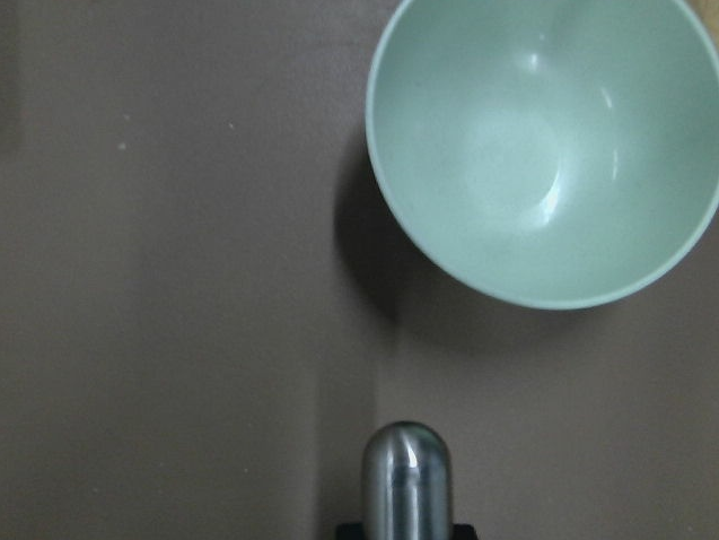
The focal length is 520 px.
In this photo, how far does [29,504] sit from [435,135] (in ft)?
0.757

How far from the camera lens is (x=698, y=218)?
7.37 inches

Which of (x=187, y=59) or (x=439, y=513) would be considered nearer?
(x=439, y=513)

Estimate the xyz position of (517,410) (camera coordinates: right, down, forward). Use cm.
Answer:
(7.1, 6.3, 23.5)

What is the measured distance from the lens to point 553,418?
0.236 meters

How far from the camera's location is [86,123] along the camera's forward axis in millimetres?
223

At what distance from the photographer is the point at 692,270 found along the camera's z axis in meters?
0.245

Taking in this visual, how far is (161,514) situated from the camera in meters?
0.219

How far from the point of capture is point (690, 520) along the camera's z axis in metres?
0.240

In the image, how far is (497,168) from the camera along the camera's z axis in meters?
0.233

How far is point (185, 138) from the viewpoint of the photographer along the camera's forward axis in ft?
0.743

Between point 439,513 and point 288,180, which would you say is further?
point 288,180

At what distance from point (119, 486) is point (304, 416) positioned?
0.268ft

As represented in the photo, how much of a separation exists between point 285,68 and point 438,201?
9.0 centimetres

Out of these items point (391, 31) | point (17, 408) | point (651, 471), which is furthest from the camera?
point (651, 471)

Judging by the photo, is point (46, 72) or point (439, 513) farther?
point (46, 72)

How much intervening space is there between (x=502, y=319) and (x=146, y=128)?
0.178 metres

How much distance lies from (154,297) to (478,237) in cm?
14.1

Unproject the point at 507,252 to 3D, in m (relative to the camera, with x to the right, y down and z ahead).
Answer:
(0.063, -0.007, 0.223)

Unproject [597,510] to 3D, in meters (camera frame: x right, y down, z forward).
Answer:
(0.108, 0.109, 0.236)

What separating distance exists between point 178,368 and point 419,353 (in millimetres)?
104

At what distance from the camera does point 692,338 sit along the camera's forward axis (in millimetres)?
244

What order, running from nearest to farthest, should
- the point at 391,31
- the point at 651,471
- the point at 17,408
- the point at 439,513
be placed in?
1. the point at 439,513
2. the point at 391,31
3. the point at 17,408
4. the point at 651,471
